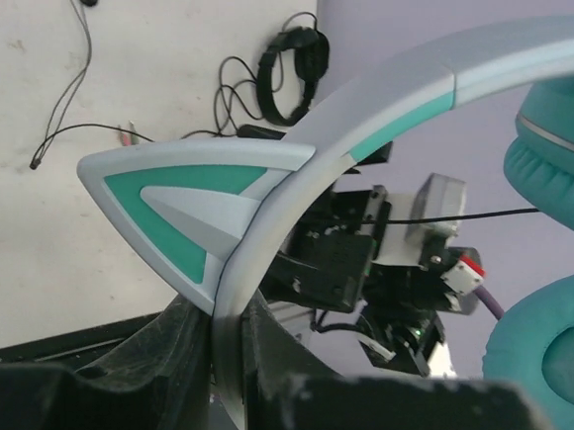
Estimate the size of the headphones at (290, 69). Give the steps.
Physical size ~ 17.6 cm
Endpoints: (268, 121), (309, 27)
Apparent size = sqrt((309 - 268)**2 + (121 - 27)**2) = 103 px
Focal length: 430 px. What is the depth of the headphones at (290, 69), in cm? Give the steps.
Depth = focal length * physical size / apparent size = 430 * 17.6 / 103 = 73.5 cm
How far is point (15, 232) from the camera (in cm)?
50.3
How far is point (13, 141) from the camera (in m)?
0.49
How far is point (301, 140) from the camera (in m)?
0.09
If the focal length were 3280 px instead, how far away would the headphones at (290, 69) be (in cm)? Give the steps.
Depth = focal length * physical size / apparent size = 3280 * 17.6 / 103 = 560.5 cm
